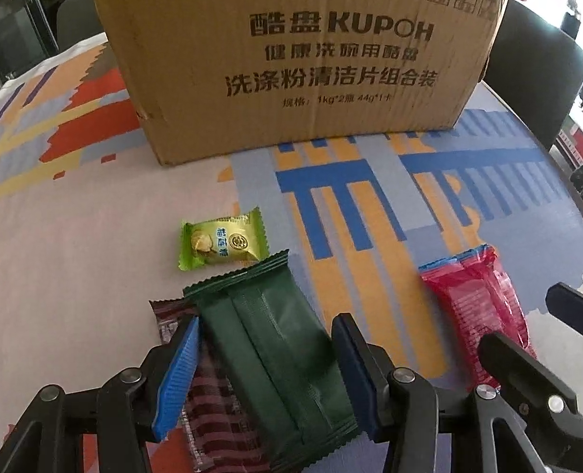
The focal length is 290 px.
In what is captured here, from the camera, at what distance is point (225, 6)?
0.318ft

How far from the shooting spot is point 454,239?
159 mm

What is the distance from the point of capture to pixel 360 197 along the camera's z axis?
0.17 meters

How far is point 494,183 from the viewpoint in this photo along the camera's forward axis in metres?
0.18

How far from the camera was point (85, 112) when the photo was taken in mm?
225

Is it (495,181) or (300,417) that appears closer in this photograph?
(300,417)

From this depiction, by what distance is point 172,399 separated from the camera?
0.07 metres

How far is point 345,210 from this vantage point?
16.6 centimetres

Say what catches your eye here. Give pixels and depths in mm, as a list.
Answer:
- brown striped packet (218, 436): 98 mm
- dark green snack packet (275, 351): 110 mm

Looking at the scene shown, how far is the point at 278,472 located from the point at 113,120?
28.3 cm

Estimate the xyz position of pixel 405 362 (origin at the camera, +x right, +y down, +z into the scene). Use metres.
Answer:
(0.056, 0.059, 0.123)

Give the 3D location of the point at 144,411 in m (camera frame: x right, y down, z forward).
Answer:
(-0.039, 0.048, 0.061)

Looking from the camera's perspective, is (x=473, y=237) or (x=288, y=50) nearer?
(x=288, y=50)

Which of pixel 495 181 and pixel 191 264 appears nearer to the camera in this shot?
pixel 191 264

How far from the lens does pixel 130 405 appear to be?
59 millimetres

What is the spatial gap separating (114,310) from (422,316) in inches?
6.32

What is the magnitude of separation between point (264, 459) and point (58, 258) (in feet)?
0.55

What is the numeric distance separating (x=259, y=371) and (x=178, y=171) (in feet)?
0.45
